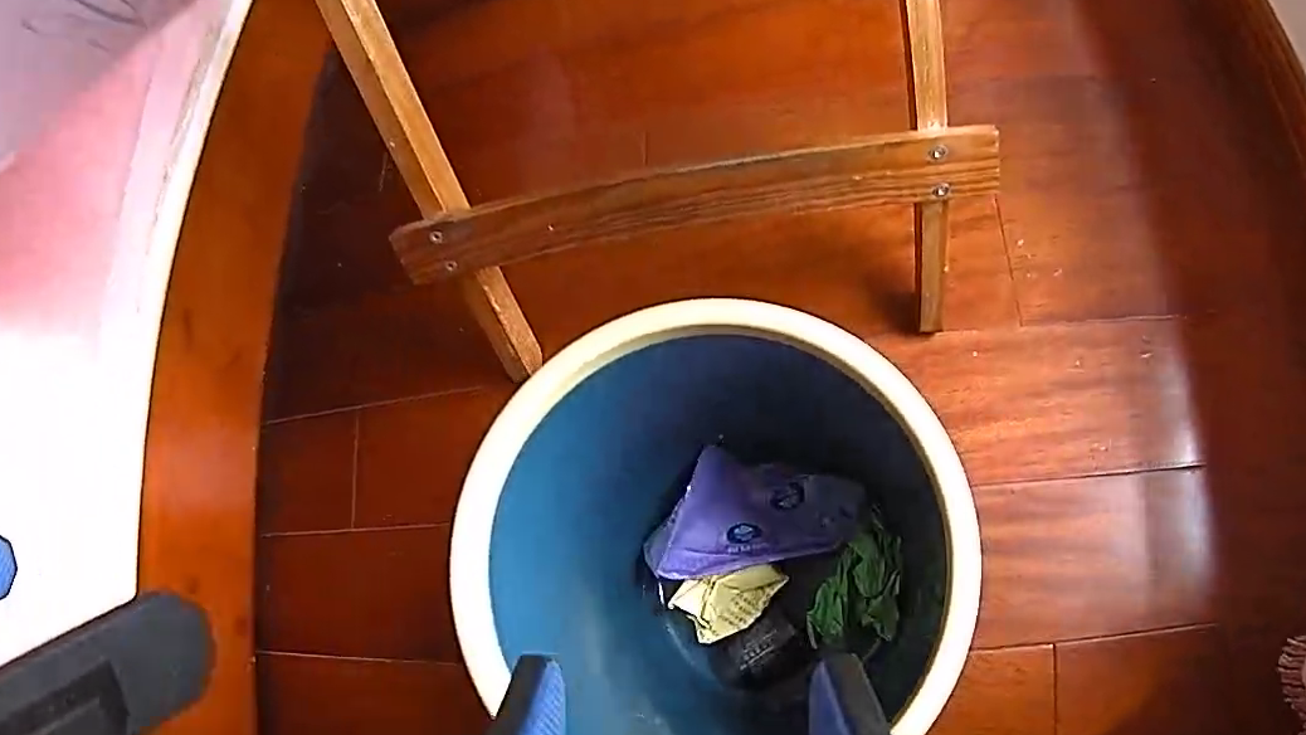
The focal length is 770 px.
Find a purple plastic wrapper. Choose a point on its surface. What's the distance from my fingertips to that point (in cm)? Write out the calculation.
Where the fingertips would meet: at (692, 687), depth ≈ 12.9 cm
Purple plastic wrapper: at (742, 514), depth ≈ 51.7 cm
Forward = object depth - fingertip depth = 51.7 - 12.9 = 38.8 cm
Right of the fingertips ≈ 3.7 cm
Down from the fingertips ≈ -1.1 cm
Distance = √(forward² + right² + down²) = √(38.8² + 3.7² + (-1.1)²) = 39.0 cm
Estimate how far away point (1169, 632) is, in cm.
48.5
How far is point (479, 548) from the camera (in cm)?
36.0
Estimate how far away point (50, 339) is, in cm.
32.8
